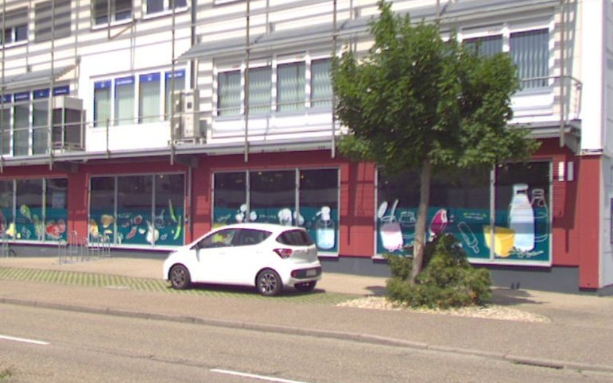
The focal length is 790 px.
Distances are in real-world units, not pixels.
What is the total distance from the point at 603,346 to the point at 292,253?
22.2 feet

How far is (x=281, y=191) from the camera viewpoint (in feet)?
116

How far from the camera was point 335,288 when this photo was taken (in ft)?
61.4

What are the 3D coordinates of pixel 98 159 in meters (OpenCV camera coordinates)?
(-7.09, -1.09, 26.40)

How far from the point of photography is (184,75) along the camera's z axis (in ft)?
82.2

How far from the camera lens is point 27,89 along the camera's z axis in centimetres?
2886

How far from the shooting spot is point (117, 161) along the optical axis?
26.1 meters

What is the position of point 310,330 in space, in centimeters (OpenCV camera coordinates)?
(3, 205, 1212)

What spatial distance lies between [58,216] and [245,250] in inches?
523

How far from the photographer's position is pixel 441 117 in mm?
14855

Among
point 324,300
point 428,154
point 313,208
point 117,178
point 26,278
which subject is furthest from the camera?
point 117,178

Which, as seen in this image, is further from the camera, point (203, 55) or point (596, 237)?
point (203, 55)

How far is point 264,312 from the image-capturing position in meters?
14.2

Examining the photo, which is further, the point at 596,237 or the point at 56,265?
the point at 56,265

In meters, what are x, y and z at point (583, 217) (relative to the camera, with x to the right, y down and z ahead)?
(6.04, 0.57, 19.06)

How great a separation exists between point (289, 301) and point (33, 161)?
14545mm

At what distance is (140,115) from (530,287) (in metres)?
13.4

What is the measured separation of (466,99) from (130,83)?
528 inches

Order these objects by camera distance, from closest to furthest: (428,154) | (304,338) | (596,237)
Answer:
(304,338) < (428,154) < (596,237)

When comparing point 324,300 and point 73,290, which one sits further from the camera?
point 73,290

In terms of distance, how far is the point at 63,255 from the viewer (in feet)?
90.3

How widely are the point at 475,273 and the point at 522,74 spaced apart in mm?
3632

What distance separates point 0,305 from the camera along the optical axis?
15.4 m
